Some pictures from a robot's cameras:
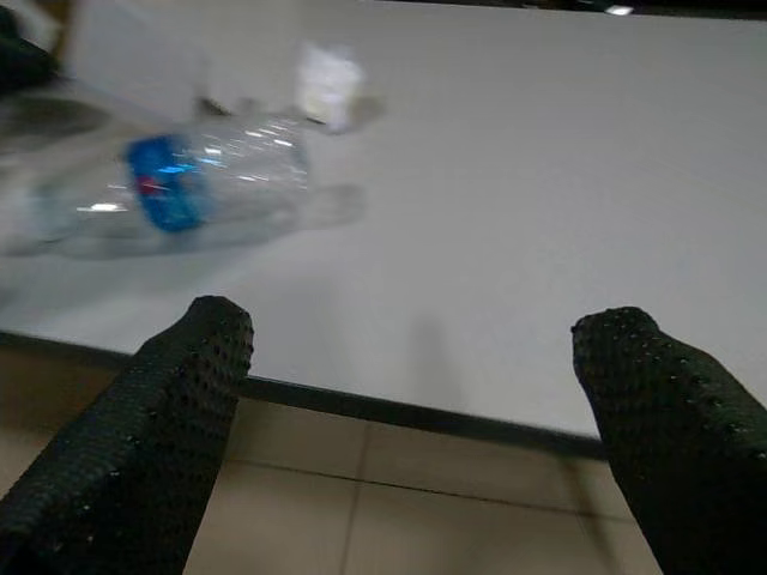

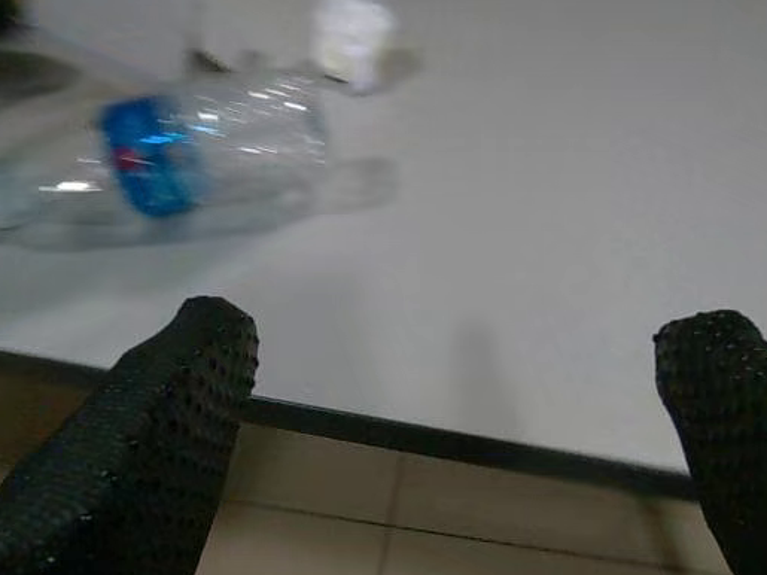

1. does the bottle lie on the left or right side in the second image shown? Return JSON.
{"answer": "left"}
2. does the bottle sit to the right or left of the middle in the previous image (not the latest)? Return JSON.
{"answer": "left"}
